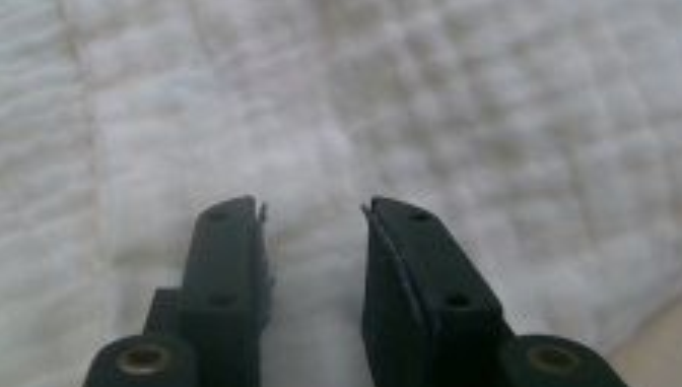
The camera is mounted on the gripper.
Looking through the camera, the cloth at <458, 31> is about five inches away.
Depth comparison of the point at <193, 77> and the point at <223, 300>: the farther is the point at <193, 77>.
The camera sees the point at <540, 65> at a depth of five inches.
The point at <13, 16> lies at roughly five inches from the camera.
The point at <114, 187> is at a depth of four inches.
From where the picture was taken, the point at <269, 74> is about five inches away.
